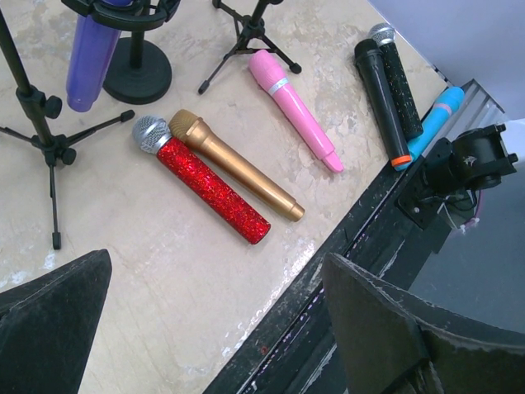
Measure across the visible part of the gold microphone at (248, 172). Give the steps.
Real size: about 23.4 cm
Edges: (173, 116), (303, 214)
Apparent size = sqrt((303 - 173)^2 + (214 - 116)^2) = 163 px
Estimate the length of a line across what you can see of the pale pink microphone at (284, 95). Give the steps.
Real size: about 23.5 cm
Edges: (254, 53), (338, 172)
Apparent size = sqrt((338 - 254)^2 + (172 - 53)^2) = 146 px
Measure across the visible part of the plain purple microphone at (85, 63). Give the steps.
Real size: about 3.0 cm
Edges: (71, 59), (105, 71)
Apparent size = sqrt((105 - 71)^2 + (71 - 59)^2) = 36 px
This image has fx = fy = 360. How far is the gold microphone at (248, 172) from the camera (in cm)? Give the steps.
Distance from the camera = focal length * real size / apparent size = 360 * 23.4 / 163 = 51.7 cm
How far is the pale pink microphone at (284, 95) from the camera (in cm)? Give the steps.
Distance from the camera = focal length * real size / apparent size = 360 * 23.5 / 146 = 57.9 cm
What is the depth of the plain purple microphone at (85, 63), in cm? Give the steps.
Distance from the camera = focal length * real size / apparent size = 360 * 3.0 / 36 = 30.0 cm
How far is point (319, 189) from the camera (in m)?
0.578
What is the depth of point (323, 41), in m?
0.678
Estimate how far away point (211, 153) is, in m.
0.506
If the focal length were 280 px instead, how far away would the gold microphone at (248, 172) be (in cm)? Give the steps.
Distance from the camera = focal length * real size / apparent size = 280 * 23.4 / 163 = 40.2 cm
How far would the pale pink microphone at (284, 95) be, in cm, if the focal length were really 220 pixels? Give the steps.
Distance from the camera = focal length * real size / apparent size = 220 * 23.5 / 146 = 35.4 cm
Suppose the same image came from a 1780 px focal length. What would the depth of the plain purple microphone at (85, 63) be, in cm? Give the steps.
Distance from the camera = focal length * real size / apparent size = 1780 * 3.0 / 36 = 148.3 cm
